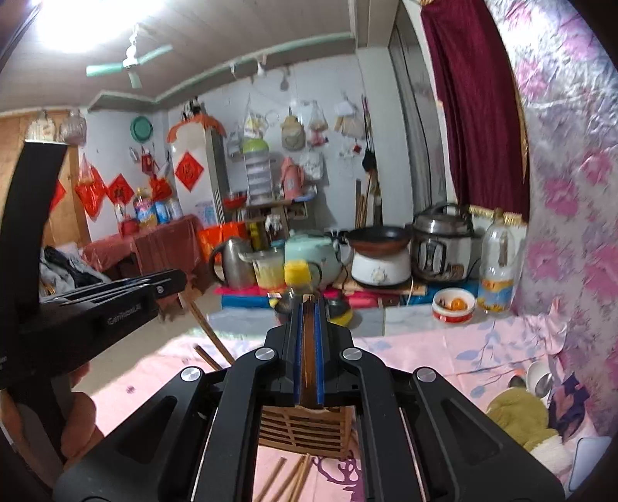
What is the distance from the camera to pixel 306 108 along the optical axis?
212.8cm

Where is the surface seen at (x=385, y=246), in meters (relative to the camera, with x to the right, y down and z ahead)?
(0.250, 0.000, 0.752)

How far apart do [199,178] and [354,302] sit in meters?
2.113

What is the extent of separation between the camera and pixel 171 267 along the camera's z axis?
65.92 inches

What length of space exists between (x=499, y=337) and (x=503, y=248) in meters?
0.244

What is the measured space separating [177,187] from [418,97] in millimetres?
2661

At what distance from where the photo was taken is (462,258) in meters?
0.717

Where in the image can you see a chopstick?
(308,348)

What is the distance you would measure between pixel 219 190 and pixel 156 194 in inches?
34.13

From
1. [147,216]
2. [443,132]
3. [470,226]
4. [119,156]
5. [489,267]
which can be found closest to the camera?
[489,267]

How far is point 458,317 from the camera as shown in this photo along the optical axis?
47.4cm

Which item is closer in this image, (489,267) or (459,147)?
(489,267)

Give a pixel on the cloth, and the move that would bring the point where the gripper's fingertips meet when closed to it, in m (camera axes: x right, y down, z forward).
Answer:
(444, 348), offset (0.294, 0.184, 0.294)

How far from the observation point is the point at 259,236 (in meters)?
2.169

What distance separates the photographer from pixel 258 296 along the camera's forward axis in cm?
93.7

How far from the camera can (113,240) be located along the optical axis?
1.393m

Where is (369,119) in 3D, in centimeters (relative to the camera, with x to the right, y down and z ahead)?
(57.1, -121.8, 198.1)

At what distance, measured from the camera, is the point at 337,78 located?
6.428 ft

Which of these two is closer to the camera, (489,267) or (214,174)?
(489,267)
